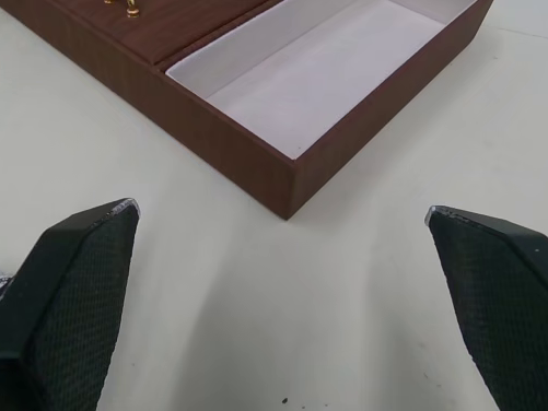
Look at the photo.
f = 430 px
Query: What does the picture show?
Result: A brown box with a white-lined open compartment and small gold-coloured parts sits on a white surface, with two dark gripper fingers in front.
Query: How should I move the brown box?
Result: Keep it level and lift gently.
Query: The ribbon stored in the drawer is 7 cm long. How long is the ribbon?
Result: The ribbon is 7 cm long.
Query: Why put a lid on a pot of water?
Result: So it boils faster.
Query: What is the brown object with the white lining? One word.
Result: Box
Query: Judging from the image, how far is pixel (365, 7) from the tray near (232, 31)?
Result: around 10.3 cm
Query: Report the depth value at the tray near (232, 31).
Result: around 16.3 cm
